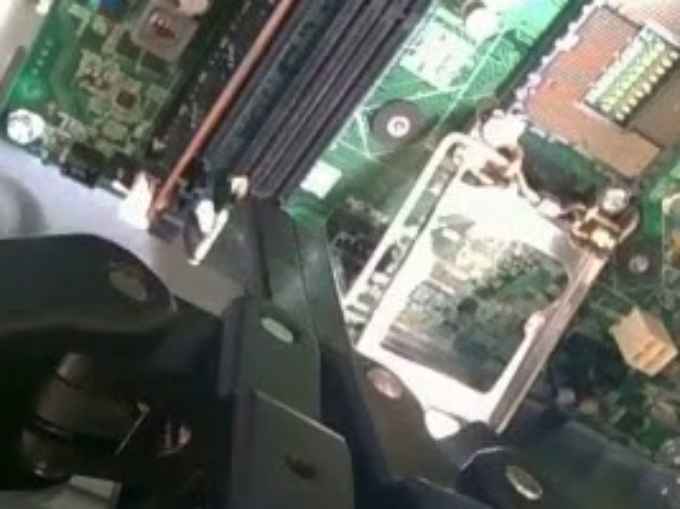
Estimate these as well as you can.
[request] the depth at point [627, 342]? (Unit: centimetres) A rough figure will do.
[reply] Approx. 27cm
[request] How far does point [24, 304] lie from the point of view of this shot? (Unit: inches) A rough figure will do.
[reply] Approx. 4in
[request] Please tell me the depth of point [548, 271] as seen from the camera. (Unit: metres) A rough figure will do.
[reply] Approx. 0.26m
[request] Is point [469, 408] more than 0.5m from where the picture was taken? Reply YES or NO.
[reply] NO
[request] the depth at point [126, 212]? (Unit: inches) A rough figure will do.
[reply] Approx. 8in
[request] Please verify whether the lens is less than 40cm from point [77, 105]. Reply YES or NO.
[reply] YES
